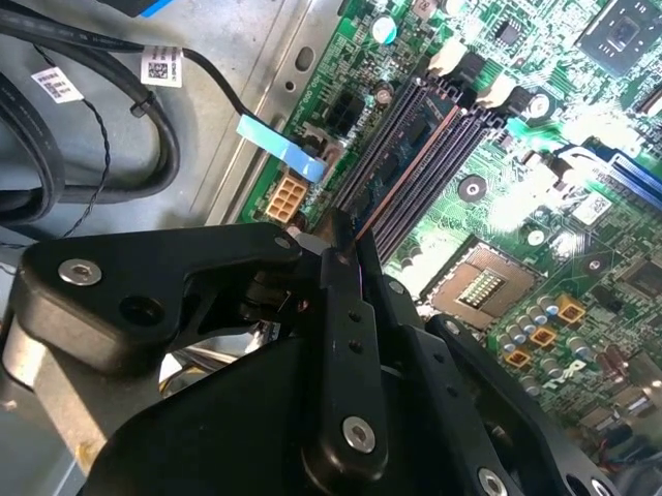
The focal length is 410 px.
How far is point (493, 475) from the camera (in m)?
0.065
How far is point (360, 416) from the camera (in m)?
0.066
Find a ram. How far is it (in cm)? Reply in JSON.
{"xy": [405, 159], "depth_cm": 16.0}
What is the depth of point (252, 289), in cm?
10.6
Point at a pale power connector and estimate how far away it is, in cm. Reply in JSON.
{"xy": [288, 195], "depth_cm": 16.2}
